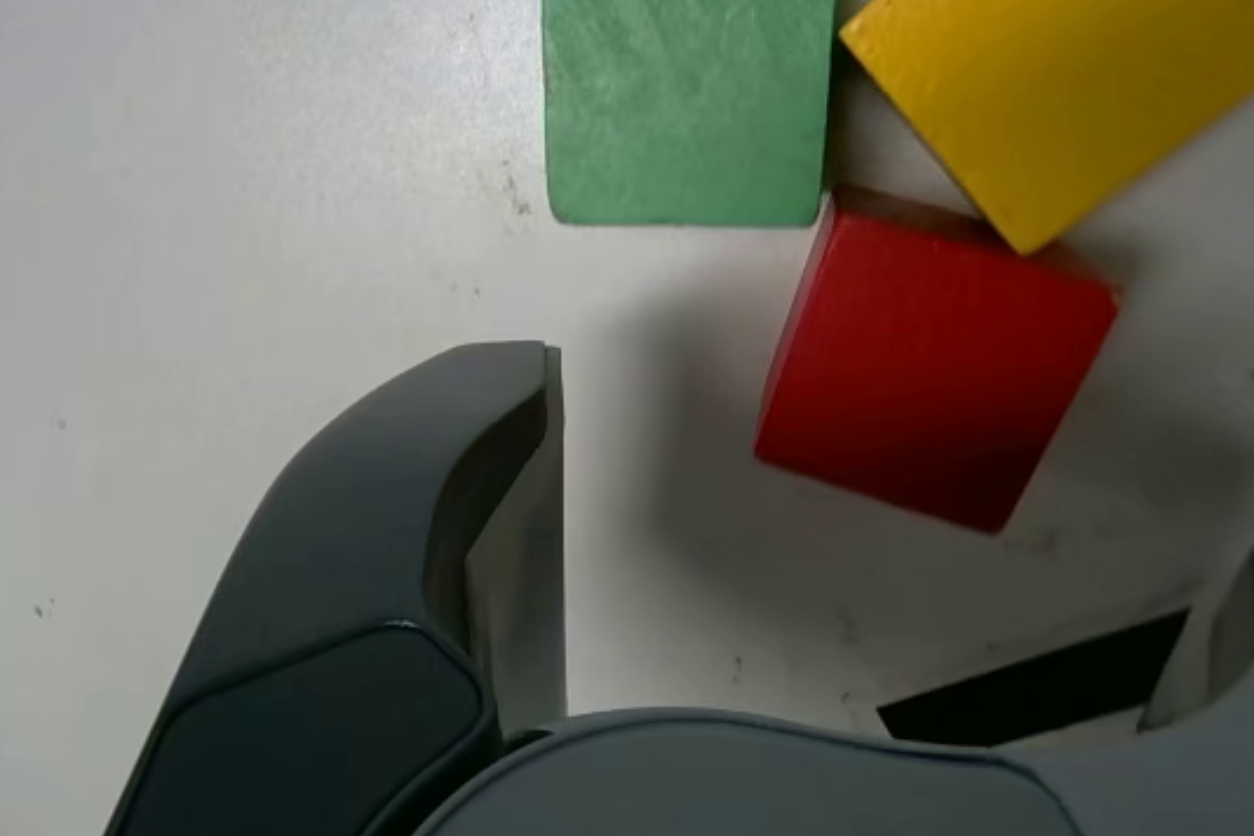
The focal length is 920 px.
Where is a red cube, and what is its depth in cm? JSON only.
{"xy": [938, 362], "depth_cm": 12.9}
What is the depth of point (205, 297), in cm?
20.8
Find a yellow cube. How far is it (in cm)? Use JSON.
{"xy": [1062, 45], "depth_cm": 11.2}
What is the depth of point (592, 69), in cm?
13.4
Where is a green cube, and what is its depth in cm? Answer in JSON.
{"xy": [691, 69], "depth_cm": 12.9}
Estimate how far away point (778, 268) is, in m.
0.170
